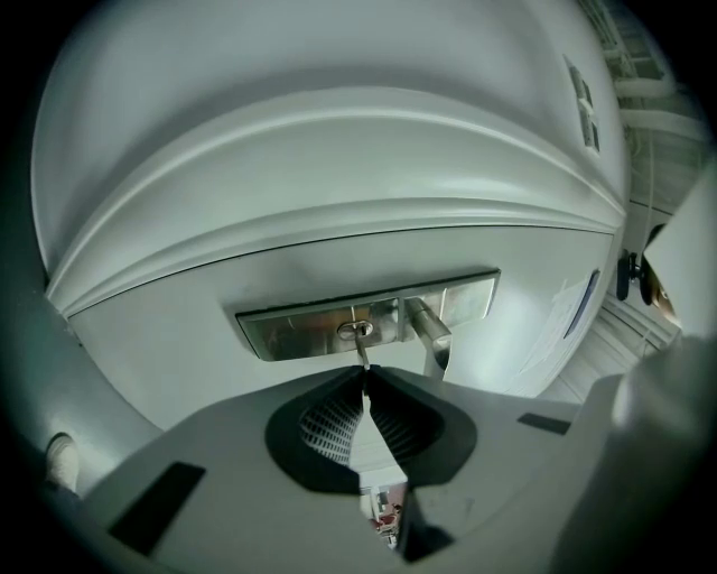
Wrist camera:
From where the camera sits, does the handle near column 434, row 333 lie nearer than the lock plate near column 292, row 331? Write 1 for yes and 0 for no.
1
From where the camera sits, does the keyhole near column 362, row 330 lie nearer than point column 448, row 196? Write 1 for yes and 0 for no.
0
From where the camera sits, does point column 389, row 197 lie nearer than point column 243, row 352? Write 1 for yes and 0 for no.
1
